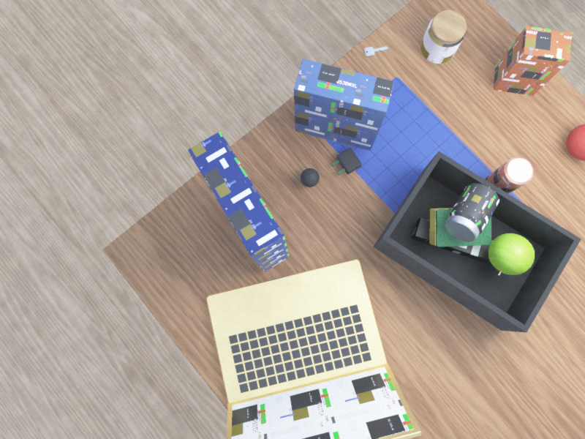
> Which sits in front relative to the camera, the box seen at (x=240, y=201) or the can seen at (x=512, y=174)? Use a full sentence.
In the comparison between the box seen at (x=240, y=201) and the can seen at (x=512, y=174), the closer to the camera is the box.
> does the laptop seen at (x=307, y=359) sit further than 600 millimetres away from the lens
Return a boolean.
True
> So how far away from us is pixel (x=312, y=148) in this picture? In mm, please. Tell me briefly.
The camera is separated from pixel (x=312, y=148) by 1106 millimetres.
> Camera distance of pixel (x=500, y=91)? In mm, please. Use a full sentence.
In this image, the depth of pixel (x=500, y=91) is roughly 1121 millimetres.
> Work out how far pixel (x=226, y=167) is from the camera's viewpoint. In mm, please. Tell me briefly.
Looking through the camera, pixel (x=226, y=167) is about 794 millimetres away.
> distance from camera to pixel (x=485, y=390)? In mm, please. Tell me briefly.
The photo places pixel (x=485, y=390) at a depth of 1010 millimetres.
> Compute the depth of pixel (x=286, y=431) in camera coordinates. In mm, please. Tell me briefly.
The range from the camera to pixel (x=286, y=431) is 894 millimetres.
